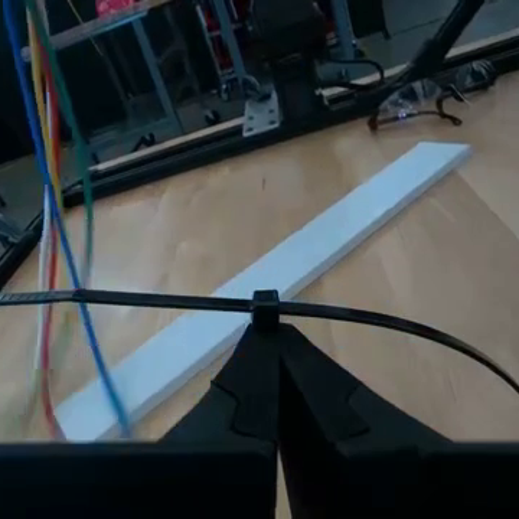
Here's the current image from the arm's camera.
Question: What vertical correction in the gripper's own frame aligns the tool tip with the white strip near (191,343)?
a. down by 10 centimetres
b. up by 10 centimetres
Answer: a.

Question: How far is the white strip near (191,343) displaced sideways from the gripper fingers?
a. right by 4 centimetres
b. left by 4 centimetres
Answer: b.

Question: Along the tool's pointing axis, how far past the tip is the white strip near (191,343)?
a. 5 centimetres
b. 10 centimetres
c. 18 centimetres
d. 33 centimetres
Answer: c.

